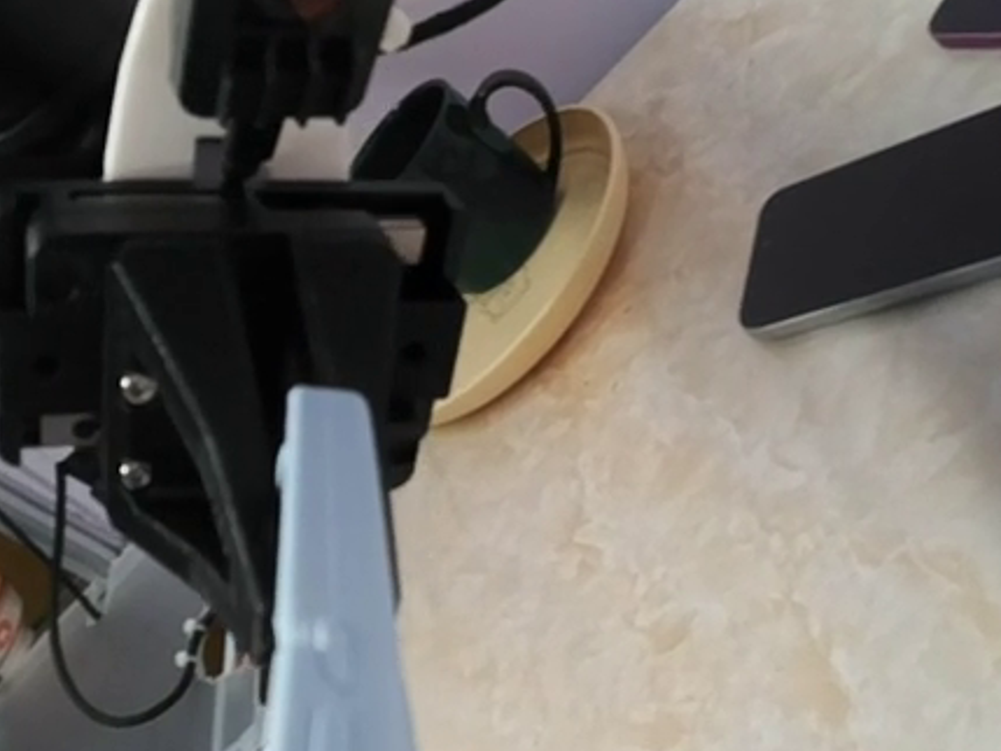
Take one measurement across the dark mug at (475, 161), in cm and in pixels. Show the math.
Actual size ≈ 10.6 cm
Edge pixels: (411, 92), (545, 235)
Size in the image = sqrt((545 - 411)^2 + (235 - 92)^2) = 196 px
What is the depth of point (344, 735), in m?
0.096
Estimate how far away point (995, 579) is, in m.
0.296
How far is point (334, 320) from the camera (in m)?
0.216
